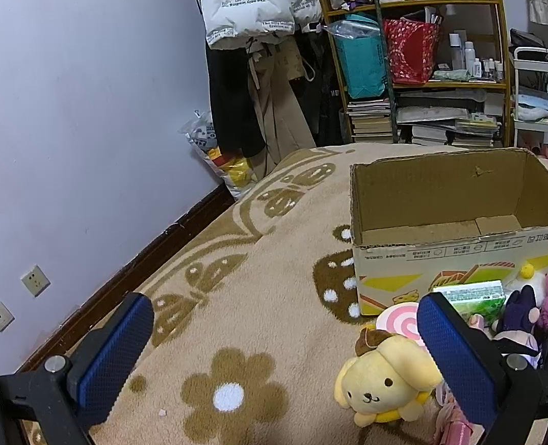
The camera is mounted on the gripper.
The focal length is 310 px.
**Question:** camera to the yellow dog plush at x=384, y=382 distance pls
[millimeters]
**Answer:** 194 mm.

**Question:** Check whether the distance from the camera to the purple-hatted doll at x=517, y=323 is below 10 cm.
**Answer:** No.

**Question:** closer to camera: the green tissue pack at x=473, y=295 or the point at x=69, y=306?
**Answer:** The green tissue pack at x=473, y=295.

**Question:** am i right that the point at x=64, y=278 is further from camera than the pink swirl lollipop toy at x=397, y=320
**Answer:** Yes.

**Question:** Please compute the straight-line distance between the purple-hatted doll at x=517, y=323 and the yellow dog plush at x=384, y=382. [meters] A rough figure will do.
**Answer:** 0.14 m.

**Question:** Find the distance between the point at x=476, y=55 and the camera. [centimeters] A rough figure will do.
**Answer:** 93 cm.

